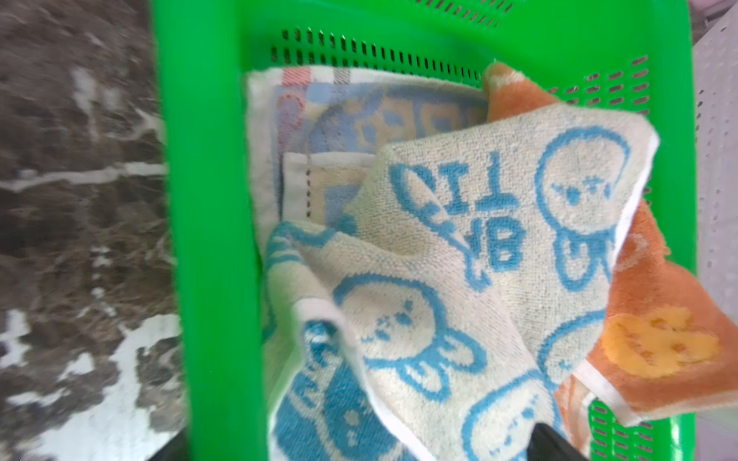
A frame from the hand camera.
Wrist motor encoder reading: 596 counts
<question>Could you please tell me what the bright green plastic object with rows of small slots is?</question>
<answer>It is a plastic basket.</answer>
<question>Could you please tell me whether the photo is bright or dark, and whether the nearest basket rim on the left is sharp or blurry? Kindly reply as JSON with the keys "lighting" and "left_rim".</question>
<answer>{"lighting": "bright", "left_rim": "blurry"}</answer>
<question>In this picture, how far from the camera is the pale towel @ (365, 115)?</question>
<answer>17.6cm</answer>
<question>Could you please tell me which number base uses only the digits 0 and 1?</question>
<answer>Binary, or base 2.</answer>
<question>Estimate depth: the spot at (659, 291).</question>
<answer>18.7cm</answer>
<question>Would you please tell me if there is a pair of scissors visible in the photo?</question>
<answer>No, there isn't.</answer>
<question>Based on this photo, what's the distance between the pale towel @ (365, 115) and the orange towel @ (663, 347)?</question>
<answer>20.7cm</answer>
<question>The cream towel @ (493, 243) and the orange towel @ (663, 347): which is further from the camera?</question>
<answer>the orange towel</answer>
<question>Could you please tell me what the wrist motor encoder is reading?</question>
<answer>The wrist motor encoder is reading 596 counts.</answer>
